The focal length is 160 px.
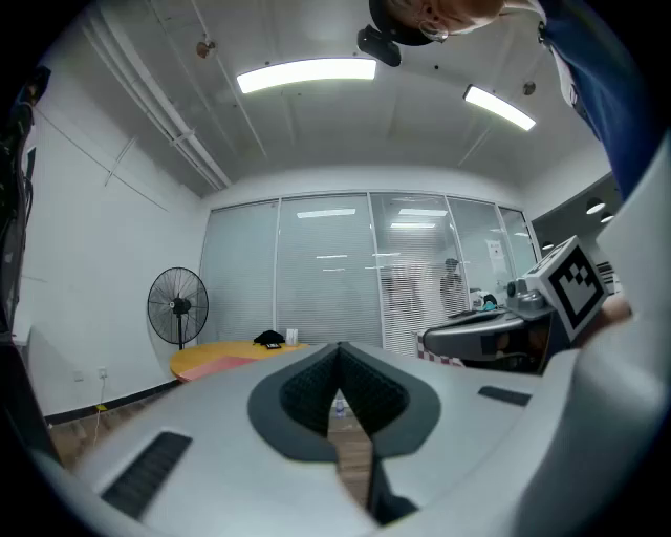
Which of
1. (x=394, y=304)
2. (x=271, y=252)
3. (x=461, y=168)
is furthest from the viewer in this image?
(x=461, y=168)

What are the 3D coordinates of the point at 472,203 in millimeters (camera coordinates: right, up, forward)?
(1858, 889, 1661)

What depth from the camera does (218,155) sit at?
5.888 ft

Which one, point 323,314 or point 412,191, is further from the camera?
point 412,191

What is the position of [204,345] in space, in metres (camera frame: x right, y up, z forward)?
(-0.990, -0.581, 0.933)

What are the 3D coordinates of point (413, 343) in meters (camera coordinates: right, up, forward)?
(0.743, -0.706, 1.334)

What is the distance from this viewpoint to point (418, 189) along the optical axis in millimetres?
1714

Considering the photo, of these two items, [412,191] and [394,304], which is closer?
[394,304]

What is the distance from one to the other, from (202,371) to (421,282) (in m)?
1.778

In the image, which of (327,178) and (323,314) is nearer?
(323,314)

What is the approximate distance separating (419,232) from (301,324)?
61.50 inches

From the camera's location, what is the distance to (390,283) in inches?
57.90

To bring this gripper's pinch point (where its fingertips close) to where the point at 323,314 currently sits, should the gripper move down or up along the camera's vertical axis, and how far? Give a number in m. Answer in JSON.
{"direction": "down", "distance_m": 0.368}

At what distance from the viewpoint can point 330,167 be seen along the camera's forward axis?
5.937 ft

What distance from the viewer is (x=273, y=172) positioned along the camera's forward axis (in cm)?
182.1

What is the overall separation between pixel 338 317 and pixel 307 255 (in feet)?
2.229

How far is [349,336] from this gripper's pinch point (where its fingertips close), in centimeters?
141.4

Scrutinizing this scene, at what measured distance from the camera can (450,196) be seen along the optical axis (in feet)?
5.515

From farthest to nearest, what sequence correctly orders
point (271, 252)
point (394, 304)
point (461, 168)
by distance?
point (461, 168), point (271, 252), point (394, 304)

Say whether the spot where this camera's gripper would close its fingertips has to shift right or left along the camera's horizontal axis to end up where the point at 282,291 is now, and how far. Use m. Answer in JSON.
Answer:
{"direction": "left", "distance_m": 0.529}

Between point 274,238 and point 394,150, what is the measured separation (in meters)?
2.052

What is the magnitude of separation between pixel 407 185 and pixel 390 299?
4.641ft

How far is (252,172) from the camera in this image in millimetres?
1837

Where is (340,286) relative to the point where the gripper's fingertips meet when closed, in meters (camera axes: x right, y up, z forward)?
(0.039, -0.115, 1.392)

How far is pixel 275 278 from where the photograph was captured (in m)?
1.538

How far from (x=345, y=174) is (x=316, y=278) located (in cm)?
132.0

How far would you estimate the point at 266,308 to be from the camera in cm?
147.7
